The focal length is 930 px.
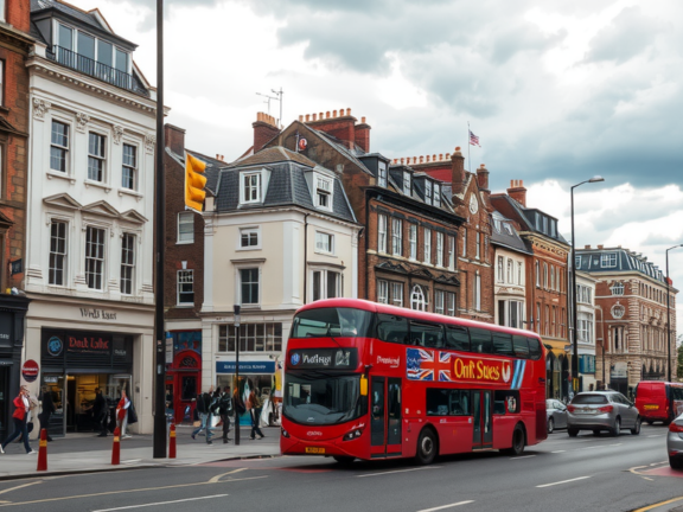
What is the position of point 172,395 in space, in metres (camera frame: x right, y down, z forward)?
(-7.91, 6.53, 43.44)

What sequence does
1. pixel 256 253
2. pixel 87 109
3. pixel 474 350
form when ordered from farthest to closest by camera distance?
pixel 256 253
pixel 87 109
pixel 474 350

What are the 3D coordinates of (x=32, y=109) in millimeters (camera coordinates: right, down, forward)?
(-9907, -4697, 29757)

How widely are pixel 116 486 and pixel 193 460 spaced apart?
6.29m

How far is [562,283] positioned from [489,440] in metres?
51.1

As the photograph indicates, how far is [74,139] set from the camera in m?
31.5

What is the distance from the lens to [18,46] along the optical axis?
29352mm

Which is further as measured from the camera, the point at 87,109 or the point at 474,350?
the point at 87,109

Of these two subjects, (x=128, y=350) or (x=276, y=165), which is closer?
(x=128, y=350)

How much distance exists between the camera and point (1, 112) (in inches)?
1125

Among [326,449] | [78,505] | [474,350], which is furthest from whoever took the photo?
[474,350]

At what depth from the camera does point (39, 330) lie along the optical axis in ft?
97.9

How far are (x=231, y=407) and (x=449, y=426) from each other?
15.9 meters

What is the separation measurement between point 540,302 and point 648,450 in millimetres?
42177

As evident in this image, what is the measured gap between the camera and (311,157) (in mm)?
49600

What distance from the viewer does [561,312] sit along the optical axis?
72.8m

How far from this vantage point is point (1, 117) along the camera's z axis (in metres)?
28.3

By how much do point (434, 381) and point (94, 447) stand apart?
10720mm

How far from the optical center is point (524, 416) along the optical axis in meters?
26.4

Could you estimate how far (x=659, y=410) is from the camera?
145ft

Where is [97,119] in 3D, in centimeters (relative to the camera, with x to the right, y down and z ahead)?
(-851, -478, 3238)

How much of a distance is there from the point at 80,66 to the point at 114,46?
216 centimetres
